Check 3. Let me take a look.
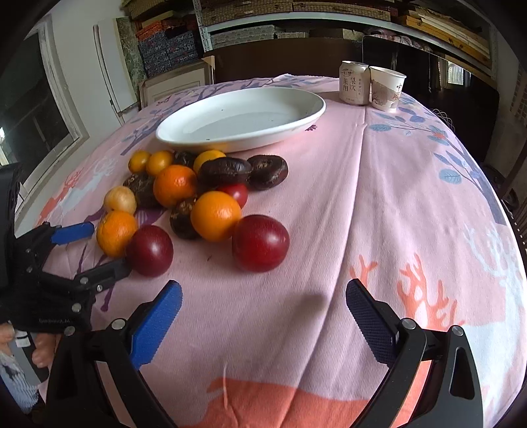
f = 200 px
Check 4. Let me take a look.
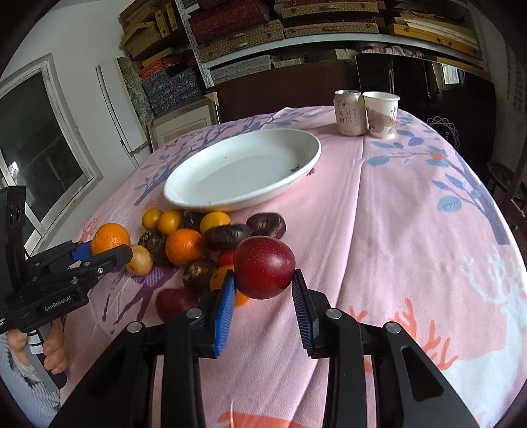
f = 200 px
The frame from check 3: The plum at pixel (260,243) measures 1.4 inches across.
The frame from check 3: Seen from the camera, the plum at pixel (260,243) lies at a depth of 4.7 inches.
